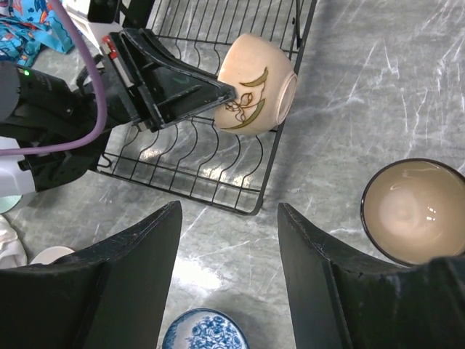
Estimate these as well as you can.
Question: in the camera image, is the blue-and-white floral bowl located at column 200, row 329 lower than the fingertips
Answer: yes

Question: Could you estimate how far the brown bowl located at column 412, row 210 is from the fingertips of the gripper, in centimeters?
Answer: approximately 32.2 cm

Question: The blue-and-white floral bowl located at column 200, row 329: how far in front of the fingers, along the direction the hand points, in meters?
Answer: approximately 0.007 m

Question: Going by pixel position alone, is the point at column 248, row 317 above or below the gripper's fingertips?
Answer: below

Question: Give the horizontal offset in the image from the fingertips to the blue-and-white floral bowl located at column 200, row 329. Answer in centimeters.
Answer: left 4.7 cm

